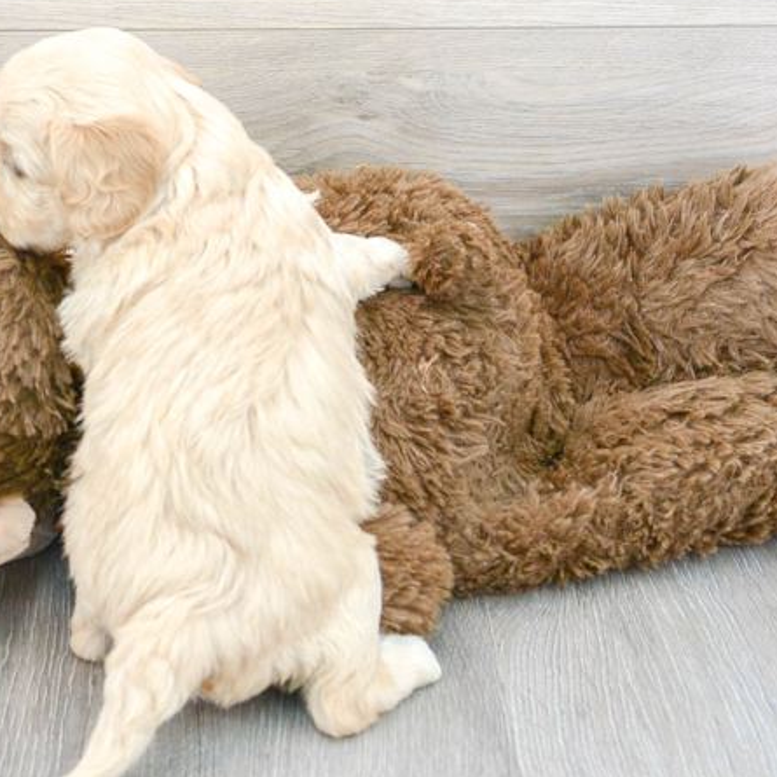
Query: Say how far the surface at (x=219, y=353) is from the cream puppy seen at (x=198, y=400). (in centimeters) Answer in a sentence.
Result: The distance from the surface at (x=219, y=353) to the cream puppy seen at (x=198, y=400) is 1.8 centimeters.
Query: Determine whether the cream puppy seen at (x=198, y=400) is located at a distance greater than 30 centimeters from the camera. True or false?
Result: True.
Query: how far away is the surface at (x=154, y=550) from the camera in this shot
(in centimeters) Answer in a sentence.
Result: Along the camera's viewing axis, the surface at (x=154, y=550) is 56.6 centimeters out.
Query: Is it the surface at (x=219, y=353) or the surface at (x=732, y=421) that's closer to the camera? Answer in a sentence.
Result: Between the surface at (x=219, y=353) and the surface at (x=732, y=421), the one that comes first in depth is the surface at (x=219, y=353).
